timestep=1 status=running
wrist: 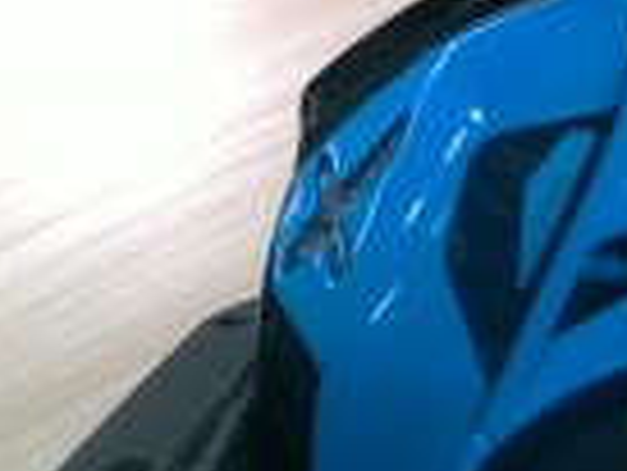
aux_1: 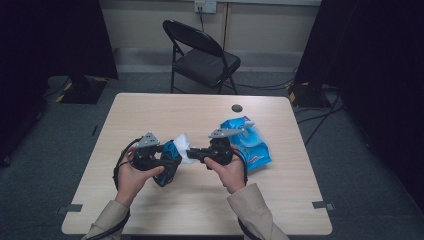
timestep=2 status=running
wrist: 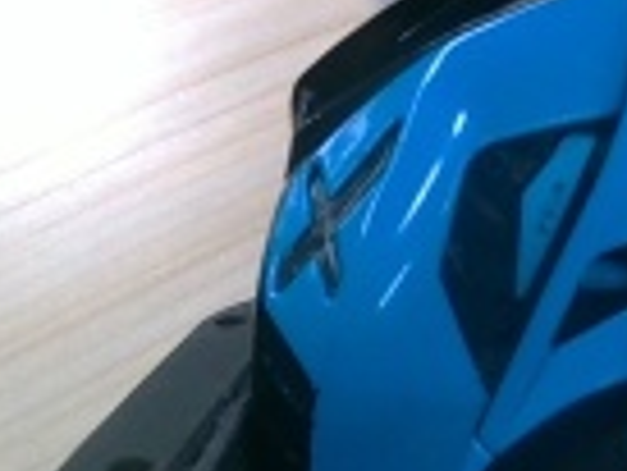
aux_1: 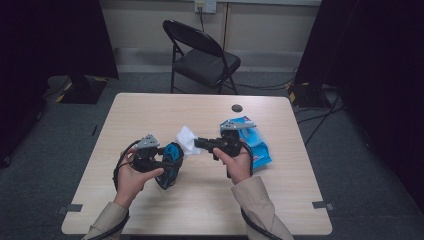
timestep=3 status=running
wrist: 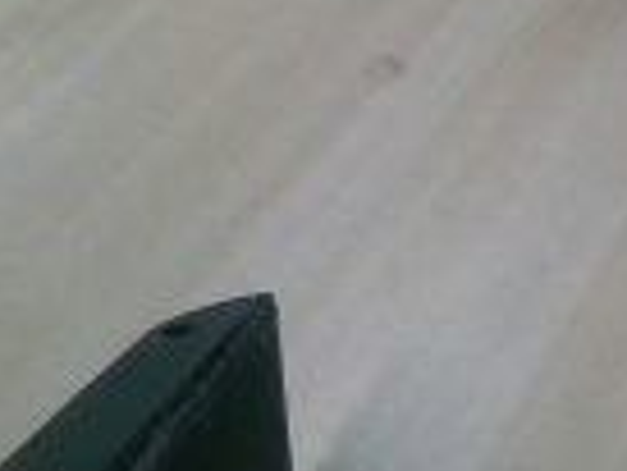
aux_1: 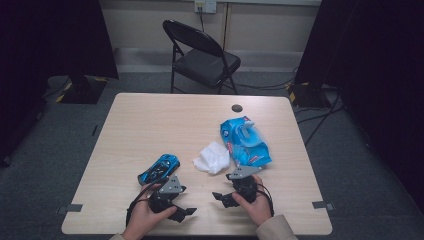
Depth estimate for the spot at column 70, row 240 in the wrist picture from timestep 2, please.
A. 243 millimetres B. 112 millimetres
A

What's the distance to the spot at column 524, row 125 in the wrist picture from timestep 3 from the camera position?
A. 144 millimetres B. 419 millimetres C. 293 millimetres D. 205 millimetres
A

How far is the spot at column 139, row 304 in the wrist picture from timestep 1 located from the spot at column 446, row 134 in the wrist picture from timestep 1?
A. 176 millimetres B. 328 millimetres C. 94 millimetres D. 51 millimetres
A

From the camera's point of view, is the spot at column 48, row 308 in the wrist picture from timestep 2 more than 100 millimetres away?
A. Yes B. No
A

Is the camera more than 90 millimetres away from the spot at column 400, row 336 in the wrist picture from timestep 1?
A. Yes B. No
B

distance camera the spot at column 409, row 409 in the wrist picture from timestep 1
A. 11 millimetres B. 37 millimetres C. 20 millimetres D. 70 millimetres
D

